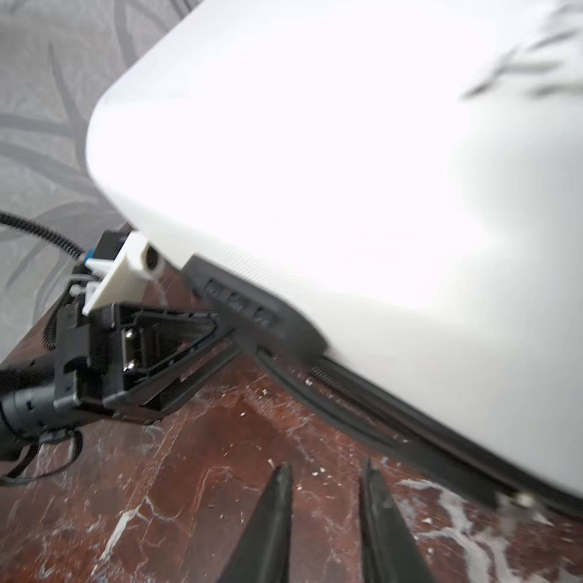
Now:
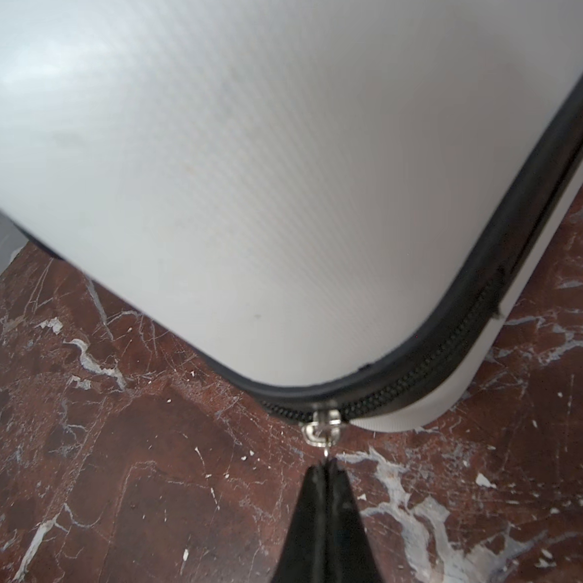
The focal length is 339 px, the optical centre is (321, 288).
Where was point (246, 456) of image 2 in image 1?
[317, 472]
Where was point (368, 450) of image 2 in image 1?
[432, 480]
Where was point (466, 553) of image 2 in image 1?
[524, 580]
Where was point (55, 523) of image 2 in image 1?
[137, 513]
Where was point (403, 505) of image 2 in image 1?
[465, 532]
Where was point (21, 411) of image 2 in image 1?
hidden
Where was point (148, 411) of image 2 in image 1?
[222, 421]
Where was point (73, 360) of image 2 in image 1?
hidden
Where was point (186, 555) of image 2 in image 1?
hidden
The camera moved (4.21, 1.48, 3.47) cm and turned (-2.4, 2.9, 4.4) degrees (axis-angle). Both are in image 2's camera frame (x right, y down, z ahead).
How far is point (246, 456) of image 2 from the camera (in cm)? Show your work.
Same point in image 1: (317, 472)
Lens distortion: small, but non-square pixels can throw off triangulation
Estimated depth ~ 21.8 cm
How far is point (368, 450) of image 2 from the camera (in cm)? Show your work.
Same point in image 1: (432, 480)
Lens distortion: small, but non-square pixels can throw off triangulation
Estimated depth ~ 19.0 cm
